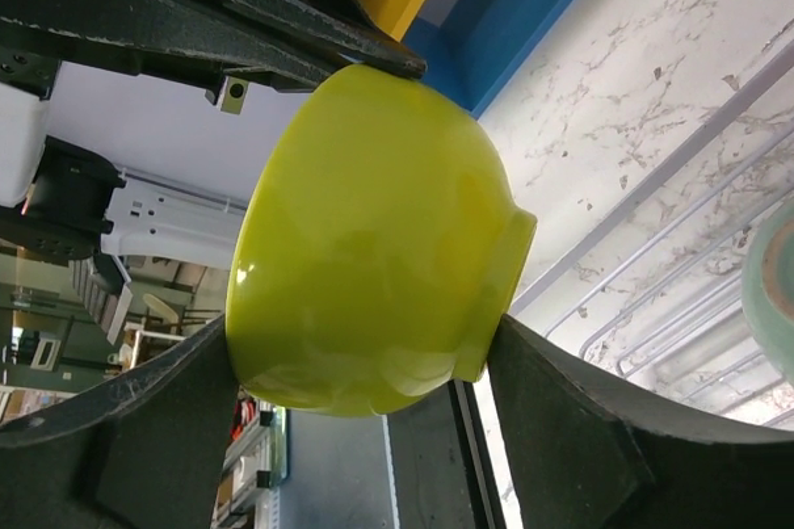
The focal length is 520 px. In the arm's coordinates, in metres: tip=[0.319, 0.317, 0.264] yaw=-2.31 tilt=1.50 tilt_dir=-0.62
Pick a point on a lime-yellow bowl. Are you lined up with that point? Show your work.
Lime-yellow bowl: at (383, 243)
Where the gripper would land if lowered straight down: (787, 428)
Offset right in the image ≈ 0.037 m (as if seen from straight overhead; perspective puts the point's pixel left of the landing spot)
Offset up in the image ≈ 0.001 m
Image right, in the arm's axes = (cos(yaw), sin(yaw)) = (cos(-2.31), sin(-2.31)) = (-0.674, -0.739)
Image up, in the arm's axes = (-sin(yaw), cos(yaw)) = (0.739, -0.674)
Move = offset right × image right + offset up × image up = 0.037 × (-0.674, -0.739) + 0.001 × (0.739, -0.674) = (-0.024, -0.028) m
Goal = tip + move = (0.319, 0.317) + (-0.024, -0.028) = (0.295, 0.289) m
Distance to move = √((-0.024)² + (-0.028)²) = 0.037 m
Lined up (within 0.02 m)? 0.037 ≥ 0.02, so no
